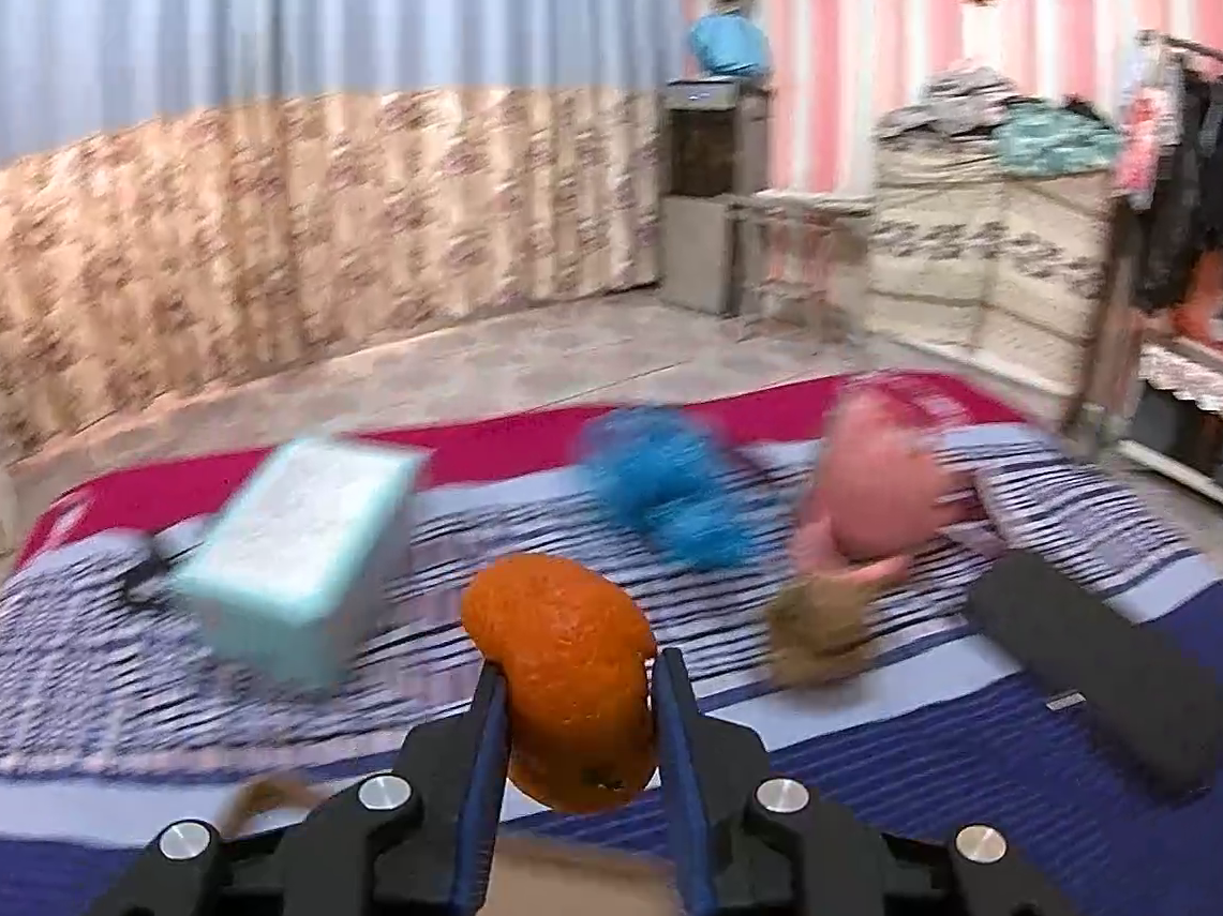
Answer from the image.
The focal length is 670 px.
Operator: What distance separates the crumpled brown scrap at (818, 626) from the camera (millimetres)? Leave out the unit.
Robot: 229
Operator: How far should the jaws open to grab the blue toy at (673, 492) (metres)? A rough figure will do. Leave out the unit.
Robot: 0.06
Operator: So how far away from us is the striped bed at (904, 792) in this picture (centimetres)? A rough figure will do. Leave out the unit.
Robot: 19
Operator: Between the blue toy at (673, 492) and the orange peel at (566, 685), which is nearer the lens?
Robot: orange peel
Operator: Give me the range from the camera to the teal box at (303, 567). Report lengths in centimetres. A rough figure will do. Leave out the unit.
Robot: 23
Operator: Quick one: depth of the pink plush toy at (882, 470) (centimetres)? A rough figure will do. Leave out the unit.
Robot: 27
